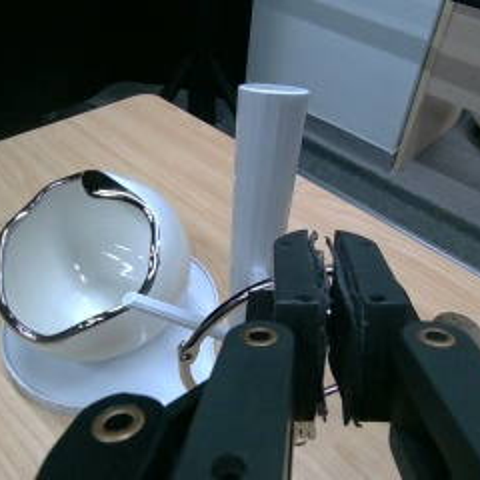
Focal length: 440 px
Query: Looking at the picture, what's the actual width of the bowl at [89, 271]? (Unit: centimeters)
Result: Probably around 12.4 centimeters.
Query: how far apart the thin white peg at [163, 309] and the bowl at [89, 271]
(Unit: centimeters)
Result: It comes to 19.7 centimeters.
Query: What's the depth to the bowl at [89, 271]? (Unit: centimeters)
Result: I'd estimate 35.1 centimeters.
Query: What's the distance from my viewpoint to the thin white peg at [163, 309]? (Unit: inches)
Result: I'd estimate 7.3 inches.
